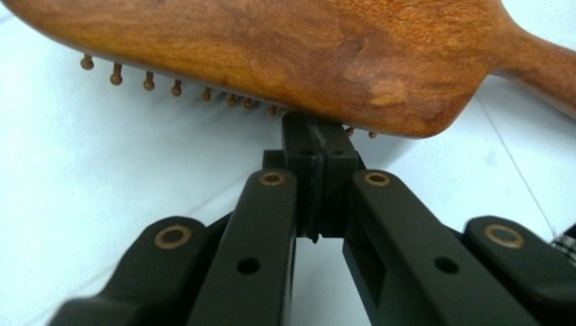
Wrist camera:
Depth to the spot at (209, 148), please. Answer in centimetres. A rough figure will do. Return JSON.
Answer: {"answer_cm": 12}
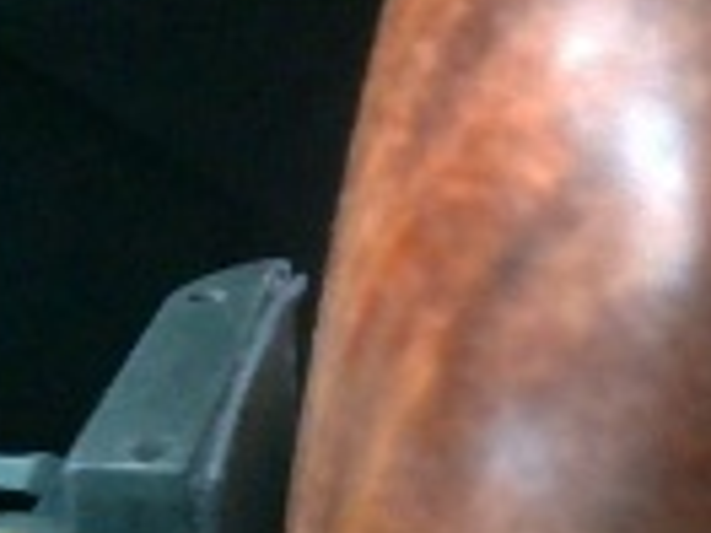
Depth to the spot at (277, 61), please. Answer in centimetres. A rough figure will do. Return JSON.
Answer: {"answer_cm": 120}
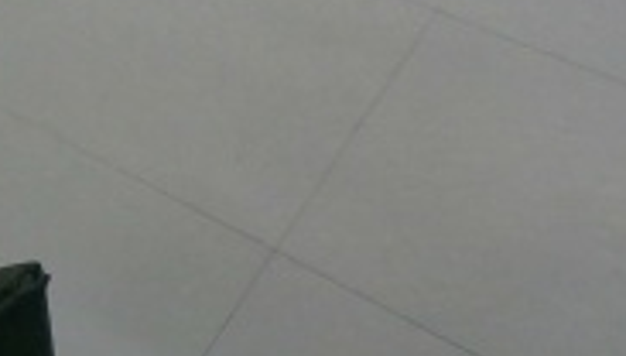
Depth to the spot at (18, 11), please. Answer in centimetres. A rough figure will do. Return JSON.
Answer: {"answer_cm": 25}
